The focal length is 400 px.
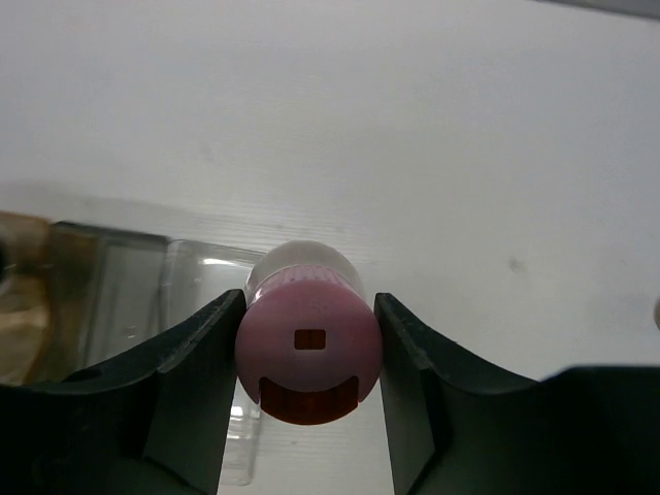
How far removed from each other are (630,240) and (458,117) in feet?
0.66

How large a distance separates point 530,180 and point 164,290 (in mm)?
339

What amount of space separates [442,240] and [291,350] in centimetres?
26.9

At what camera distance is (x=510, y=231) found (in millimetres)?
365

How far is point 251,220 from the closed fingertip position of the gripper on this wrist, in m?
0.21

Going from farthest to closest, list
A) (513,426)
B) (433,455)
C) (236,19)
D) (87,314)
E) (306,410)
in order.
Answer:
(236,19) > (87,314) > (306,410) > (433,455) > (513,426)

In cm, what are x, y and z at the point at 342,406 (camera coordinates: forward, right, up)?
(11.9, 0.5, -4.5)

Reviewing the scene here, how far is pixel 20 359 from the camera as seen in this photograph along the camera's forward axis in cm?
28.3

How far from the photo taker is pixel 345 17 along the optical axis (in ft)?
1.19

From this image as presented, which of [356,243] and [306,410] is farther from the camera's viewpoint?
[356,243]

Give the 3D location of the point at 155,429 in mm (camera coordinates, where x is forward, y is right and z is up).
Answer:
(74, -32, -32)

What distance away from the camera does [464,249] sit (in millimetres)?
360

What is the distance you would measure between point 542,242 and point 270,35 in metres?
0.31

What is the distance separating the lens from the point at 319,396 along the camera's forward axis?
0.12 meters

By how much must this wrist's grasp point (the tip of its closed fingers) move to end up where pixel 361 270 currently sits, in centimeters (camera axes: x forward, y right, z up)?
(20.1, 3.6, 0.3)

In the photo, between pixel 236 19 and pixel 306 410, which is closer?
pixel 306 410

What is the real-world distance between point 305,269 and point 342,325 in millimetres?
24

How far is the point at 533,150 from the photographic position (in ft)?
1.22

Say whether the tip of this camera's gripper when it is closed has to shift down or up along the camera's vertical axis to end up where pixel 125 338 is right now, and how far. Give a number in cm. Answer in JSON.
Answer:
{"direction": "down", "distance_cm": 5.2}

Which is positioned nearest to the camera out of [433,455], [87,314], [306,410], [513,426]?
[513,426]

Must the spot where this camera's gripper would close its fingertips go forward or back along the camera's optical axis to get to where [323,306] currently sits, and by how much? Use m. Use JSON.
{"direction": "back", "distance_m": 0.030}

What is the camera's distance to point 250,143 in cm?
34.9

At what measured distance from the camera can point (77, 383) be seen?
67 mm

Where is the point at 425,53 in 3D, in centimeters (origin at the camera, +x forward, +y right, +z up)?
(36.8, 9.2, 18.5)

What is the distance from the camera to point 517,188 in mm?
368

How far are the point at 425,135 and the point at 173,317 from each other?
0.885ft

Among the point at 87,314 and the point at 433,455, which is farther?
the point at 87,314
